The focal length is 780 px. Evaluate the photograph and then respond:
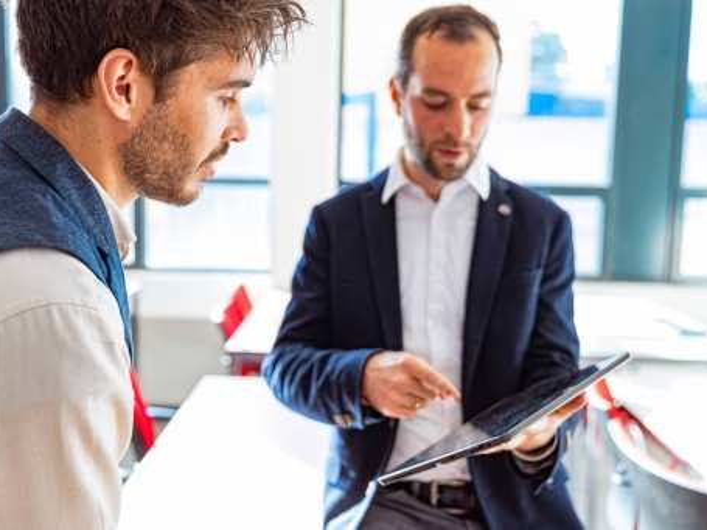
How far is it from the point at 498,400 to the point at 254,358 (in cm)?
125

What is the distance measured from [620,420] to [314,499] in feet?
2.43

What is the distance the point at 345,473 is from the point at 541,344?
0.47 metres

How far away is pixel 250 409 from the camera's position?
1.93 m

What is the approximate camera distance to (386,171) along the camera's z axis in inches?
65.8

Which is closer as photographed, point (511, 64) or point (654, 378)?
point (654, 378)

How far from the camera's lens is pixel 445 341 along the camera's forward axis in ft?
5.17

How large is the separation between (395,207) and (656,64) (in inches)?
125

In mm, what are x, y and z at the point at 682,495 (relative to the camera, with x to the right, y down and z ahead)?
(496, 347, 1198)

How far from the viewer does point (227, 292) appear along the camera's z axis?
4.39m

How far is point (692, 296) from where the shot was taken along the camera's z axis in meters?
4.24

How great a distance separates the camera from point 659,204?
437 cm

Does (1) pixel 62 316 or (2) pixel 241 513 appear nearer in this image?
(1) pixel 62 316

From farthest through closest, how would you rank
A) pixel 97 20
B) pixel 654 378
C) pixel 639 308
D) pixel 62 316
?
pixel 639 308
pixel 654 378
pixel 97 20
pixel 62 316

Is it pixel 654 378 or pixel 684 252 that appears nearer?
pixel 654 378

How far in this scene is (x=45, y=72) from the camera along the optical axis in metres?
0.85

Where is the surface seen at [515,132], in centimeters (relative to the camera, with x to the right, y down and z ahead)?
(91, -75, 445)

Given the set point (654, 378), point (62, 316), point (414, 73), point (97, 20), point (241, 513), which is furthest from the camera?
point (654, 378)

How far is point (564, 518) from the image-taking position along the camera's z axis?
1473 millimetres

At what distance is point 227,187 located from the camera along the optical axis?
15.3ft

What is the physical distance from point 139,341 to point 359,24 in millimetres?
2191

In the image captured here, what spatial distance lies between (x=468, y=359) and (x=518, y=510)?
0.95ft

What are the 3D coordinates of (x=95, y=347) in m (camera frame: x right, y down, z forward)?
(-0.22, 0.07, 0.64)
